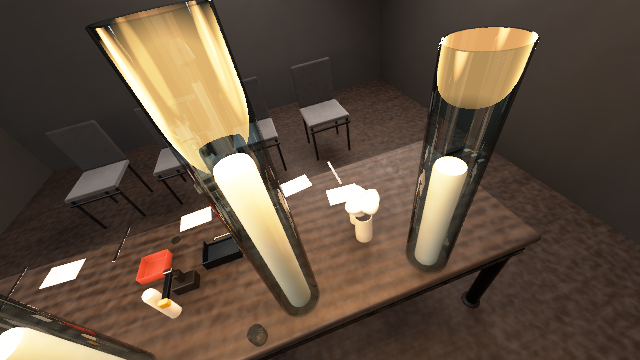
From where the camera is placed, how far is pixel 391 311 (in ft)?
5.203

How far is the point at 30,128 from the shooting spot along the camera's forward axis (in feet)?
10.616

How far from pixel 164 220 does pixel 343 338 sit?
2.120 meters

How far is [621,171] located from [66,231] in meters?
4.926

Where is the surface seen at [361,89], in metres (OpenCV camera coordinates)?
(0.704, -1.535, 4.104)

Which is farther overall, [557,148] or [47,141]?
[47,141]

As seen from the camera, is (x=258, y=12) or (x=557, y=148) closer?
(x=557, y=148)

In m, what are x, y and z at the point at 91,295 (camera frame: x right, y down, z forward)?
(-1.104, 0.558, 1.169)

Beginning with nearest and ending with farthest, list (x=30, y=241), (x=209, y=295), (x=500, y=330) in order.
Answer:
(x=209, y=295) → (x=500, y=330) → (x=30, y=241)

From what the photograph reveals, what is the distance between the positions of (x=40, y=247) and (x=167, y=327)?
273.8 cm

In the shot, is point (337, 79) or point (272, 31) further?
point (337, 79)

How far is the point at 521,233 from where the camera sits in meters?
1.065

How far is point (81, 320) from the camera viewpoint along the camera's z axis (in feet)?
3.558

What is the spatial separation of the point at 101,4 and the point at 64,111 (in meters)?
1.513

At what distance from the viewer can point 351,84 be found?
13.903 ft

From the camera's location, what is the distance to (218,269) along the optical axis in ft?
3.826

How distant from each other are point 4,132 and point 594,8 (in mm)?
6060

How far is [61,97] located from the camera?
3133 mm

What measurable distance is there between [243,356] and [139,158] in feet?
12.128

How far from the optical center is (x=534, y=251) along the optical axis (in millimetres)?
1724

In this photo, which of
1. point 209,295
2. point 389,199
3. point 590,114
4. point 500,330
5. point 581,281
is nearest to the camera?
point 209,295

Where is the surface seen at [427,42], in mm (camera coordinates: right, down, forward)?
(1302, -1666, 2932)

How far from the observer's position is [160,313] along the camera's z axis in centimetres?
105.2
